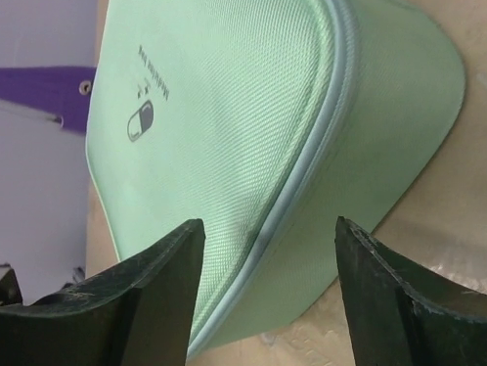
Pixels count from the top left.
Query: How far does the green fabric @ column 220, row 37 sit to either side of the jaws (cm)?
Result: Left by 2.0 centimeters
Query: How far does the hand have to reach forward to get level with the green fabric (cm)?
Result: 7.0 centimeters
